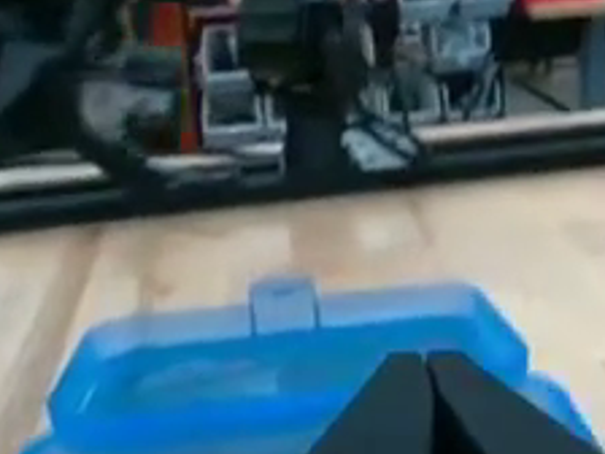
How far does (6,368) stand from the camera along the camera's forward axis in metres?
0.489

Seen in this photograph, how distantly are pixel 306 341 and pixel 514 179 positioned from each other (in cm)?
31.8

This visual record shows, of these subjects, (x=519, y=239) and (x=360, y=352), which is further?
(x=519, y=239)

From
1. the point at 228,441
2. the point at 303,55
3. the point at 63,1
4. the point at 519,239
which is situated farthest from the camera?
the point at 303,55

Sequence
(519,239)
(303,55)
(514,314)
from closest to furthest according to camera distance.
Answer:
(514,314)
(519,239)
(303,55)

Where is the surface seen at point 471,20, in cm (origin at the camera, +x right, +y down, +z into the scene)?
(41.3, -50.5, 212.9)

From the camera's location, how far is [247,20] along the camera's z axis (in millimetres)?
652

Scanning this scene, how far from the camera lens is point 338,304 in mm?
480

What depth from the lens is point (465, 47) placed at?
217.4 centimetres

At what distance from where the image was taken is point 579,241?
58.0 centimetres

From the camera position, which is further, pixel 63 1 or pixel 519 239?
pixel 519 239

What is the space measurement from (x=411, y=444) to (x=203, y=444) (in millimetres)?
299

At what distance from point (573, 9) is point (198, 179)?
1685mm

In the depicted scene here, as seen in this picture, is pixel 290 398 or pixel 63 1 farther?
pixel 63 1

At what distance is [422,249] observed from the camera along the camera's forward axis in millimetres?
597

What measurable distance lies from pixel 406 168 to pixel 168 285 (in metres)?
0.237

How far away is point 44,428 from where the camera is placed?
0.428 meters

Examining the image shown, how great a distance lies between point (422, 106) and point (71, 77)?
72.96 inches

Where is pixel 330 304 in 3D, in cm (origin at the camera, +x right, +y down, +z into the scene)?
(1.6, 4.2, 48.1)

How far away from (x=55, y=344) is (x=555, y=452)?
471 mm

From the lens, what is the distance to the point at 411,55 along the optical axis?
2.263 meters

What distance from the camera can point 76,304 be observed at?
56.3 centimetres

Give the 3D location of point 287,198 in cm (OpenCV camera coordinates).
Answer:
(-1.2, -2.3, 71.6)
